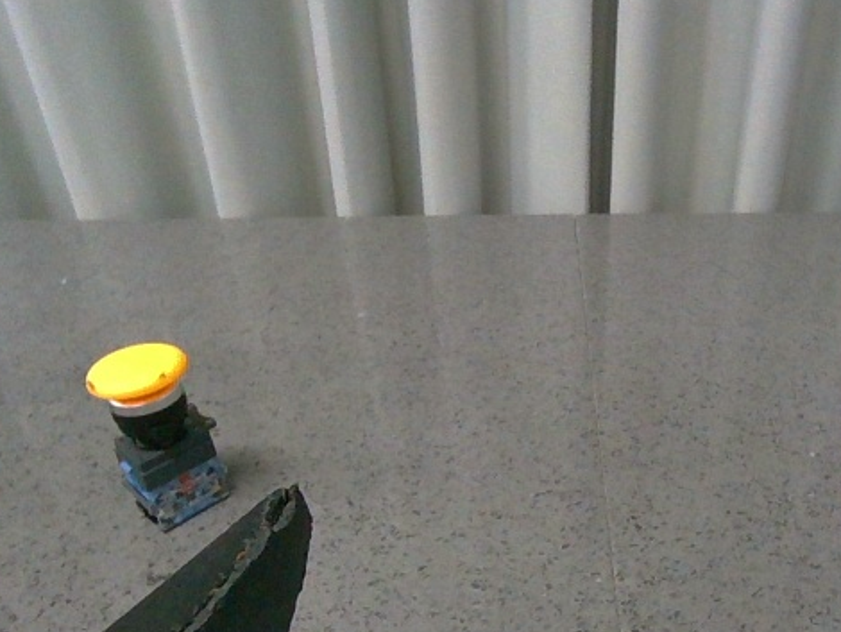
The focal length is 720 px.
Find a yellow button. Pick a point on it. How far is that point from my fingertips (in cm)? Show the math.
Where the fingertips would meet: at (573, 505), depth ≈ 10.0 cm
Yellow button: at (129, 373), depth ≈ 28.7 cm
Forward = object depth − fingertip depth = 28.7 − 10.0 = 18.7 cm
Right of the fingertips ≈ -16.5 cm
Down from the fingertips ≈ -1.1 cm
Distance = √(forward² + right² + down²) = √(18.7² + (-16.5)² + (-1.1)²) = 25.0 cm
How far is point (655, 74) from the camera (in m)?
0.611
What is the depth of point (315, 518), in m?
0.320
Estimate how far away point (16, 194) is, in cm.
68.3
